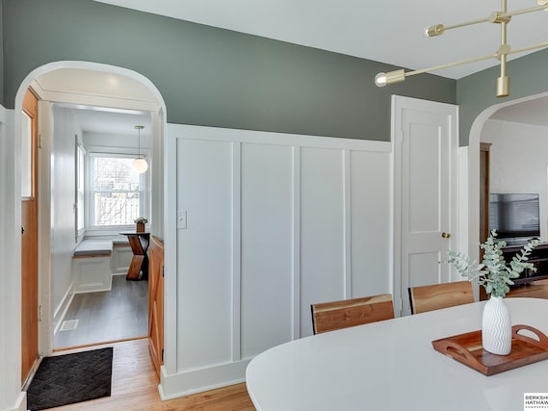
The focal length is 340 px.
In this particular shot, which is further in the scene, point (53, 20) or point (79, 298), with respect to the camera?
point (79, 298)

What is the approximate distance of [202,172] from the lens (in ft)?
7.56

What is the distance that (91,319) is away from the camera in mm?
3692

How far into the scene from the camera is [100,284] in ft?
15.9

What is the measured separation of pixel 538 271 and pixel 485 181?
169 centimetres

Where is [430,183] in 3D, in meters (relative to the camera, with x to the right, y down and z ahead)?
(1.49, -0.21, 3.15)

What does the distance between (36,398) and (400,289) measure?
9.30ft

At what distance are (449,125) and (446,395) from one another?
9.51ft

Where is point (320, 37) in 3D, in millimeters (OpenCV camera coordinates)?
(341, -1234, 2449)

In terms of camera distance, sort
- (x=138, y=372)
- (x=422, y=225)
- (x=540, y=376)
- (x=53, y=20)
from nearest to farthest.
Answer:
(x=540, y=376)
(x=53, y=20)
(x=138, y=372)
(x=422, y=225)

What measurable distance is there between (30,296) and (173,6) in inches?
90.5

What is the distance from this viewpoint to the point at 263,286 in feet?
8.14

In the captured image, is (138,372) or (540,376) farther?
(138,372)

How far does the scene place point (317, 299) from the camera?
2.66 meters

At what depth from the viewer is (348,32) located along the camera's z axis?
2.37 meters

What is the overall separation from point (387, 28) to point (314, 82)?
634 mm

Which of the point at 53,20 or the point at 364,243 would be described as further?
the point at 364,243

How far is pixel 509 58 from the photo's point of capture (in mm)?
2789

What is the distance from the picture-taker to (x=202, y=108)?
231 centimetres

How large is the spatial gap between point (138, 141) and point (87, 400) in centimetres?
525

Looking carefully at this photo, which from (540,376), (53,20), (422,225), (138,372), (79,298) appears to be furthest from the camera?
(79,298)

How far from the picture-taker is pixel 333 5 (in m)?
2.03

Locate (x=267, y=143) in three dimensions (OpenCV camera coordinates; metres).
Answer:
(-0.05, -0.45, 2.48)
